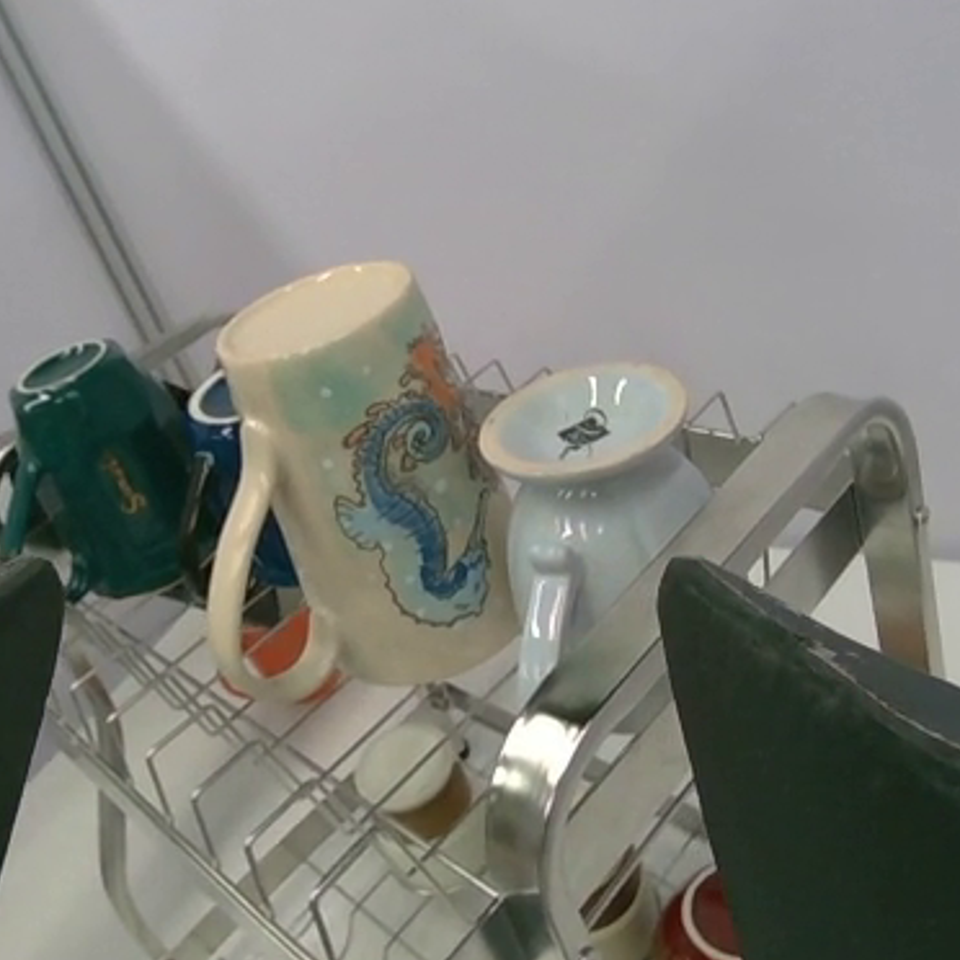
Input: From the gripper's fingertips, is the teal mug at (104,450) farther than 20 centimetres away in a straight line?
[A] No [B] Yes
Output: [B]
Input: Is the navy mug at (212,419) to the right of the tool center point of the end effector?
[A] No [B] Yes
Output: [A]
